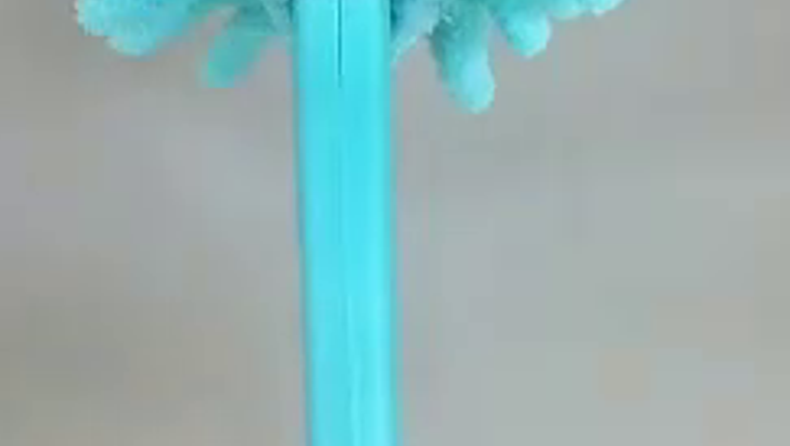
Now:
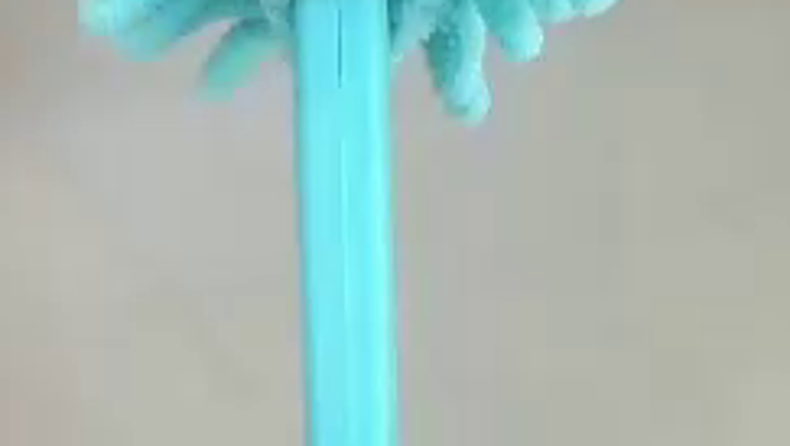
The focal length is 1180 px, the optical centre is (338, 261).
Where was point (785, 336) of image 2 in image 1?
out of view
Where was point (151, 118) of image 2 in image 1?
out of view
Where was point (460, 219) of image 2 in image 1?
out of view
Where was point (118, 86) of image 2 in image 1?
out of view
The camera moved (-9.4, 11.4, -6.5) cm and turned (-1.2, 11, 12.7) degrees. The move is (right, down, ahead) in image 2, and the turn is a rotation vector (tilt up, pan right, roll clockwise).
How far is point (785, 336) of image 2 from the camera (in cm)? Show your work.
In image 1: out of view, so can't triangulate
Depth: about 51.4 cm
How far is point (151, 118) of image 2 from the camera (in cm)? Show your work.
In image 1: out of view, so can't triangulate
Depth: about 38.8 cm
